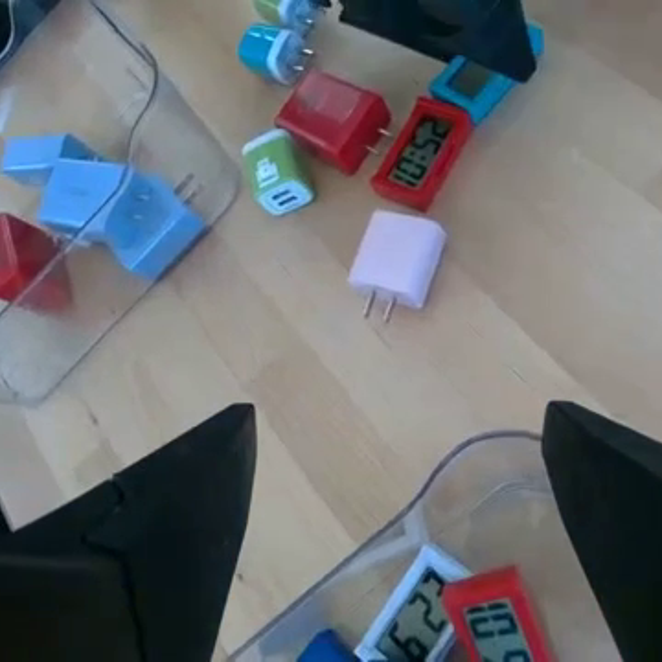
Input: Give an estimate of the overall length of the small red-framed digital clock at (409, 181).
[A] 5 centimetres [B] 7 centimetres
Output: [B] 7 centimetres
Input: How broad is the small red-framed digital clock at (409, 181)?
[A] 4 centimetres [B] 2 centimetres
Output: [A] 4 centimetres
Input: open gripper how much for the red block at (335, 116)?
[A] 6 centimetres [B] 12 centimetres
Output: [A] 6 centimetres
